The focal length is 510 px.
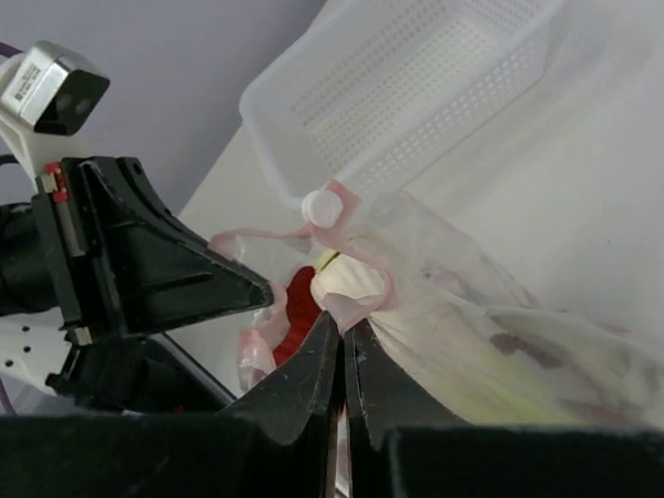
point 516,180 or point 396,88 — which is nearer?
point 516,180

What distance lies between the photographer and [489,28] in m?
0.613

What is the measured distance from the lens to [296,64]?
66.5 centimetres

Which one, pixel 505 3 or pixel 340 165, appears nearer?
pixel 505 3

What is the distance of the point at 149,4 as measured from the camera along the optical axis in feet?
2.512

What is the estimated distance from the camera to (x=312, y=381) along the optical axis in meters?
0.091

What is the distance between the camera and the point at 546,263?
1.474 ft

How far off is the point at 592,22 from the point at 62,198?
0.561 meters

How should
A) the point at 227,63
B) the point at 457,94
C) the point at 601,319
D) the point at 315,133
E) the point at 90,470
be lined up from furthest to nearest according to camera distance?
the point at 227,63 → the point at 315,133 → the point at 457,94 → the point at 601,319 → the point at 90,470

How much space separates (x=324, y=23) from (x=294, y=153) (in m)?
0.172

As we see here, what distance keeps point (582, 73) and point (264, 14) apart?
1.911 ft

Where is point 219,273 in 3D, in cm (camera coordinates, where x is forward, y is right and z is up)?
(27.2, -6.0, -1.3)

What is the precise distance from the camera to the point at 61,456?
1.29 inches

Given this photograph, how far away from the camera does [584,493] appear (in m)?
0.030

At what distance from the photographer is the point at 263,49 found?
2.995 feet

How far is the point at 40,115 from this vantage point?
256 millimetres

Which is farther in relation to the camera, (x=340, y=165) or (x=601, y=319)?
(x=340, y=165)

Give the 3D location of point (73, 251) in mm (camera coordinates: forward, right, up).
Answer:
(260, -131, -1)

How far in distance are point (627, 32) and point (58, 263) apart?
56.7cm

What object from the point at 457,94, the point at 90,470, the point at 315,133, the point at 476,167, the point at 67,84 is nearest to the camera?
the point at 90,470

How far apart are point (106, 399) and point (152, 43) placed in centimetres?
54.3

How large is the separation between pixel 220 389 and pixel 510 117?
0.455m

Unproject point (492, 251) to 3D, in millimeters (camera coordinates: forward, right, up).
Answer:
(484, 156, -3)
